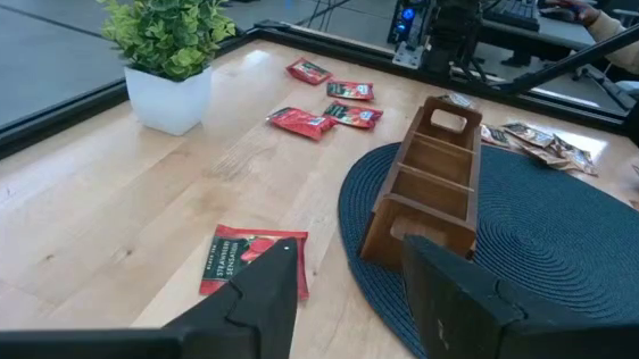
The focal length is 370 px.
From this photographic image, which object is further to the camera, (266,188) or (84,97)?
(84,97)

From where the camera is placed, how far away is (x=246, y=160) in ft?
1.293

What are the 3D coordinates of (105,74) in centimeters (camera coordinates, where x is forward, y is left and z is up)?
(229.1, 135.8, 66.5)

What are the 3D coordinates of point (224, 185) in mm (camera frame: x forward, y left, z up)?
(354, 92, -6)

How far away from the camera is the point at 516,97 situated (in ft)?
2.217

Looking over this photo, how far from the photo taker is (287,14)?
4290mm

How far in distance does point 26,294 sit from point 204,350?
265 mm

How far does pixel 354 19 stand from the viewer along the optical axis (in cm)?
411.9

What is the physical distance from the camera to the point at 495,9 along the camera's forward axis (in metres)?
1.045

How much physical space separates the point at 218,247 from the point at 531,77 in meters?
0.640

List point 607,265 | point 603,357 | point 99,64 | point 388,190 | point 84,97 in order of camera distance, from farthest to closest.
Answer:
point 99,64, point 84,97, point 607,265, point 388,190, point 603,357

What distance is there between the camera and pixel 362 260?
304 mm

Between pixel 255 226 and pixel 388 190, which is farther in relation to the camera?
pixel 255 226

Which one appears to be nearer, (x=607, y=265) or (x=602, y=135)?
(x=607, y=265)

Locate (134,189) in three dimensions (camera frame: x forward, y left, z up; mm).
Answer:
(328, 167, -9)

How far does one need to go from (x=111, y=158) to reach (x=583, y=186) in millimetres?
559

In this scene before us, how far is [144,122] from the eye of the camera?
1.338 feet

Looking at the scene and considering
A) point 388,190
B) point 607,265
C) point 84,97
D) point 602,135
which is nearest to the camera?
point 388,190

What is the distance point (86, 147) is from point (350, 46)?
56.6cm

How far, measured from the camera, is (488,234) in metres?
0.361

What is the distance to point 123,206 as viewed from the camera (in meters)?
0.308

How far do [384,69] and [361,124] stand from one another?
0.877 ft

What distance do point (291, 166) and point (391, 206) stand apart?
149 mm
